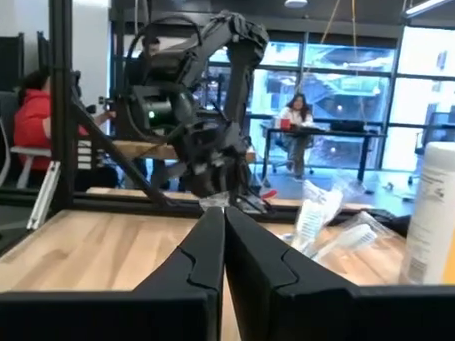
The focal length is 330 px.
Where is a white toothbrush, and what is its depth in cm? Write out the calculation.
Location: (357, 237)
Opposite edges: (319, 250), (373, 232)
Size in pixels = √((373 − 319)² + (250 − 232)²) = 57 px
True size ≈ 4.9 cm
Depth = focal length × true size / size in pixels = 330 × 4.9 / 57 = 28.4 cm
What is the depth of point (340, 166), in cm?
446.8
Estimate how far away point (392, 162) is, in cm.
449.3
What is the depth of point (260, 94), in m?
4.523
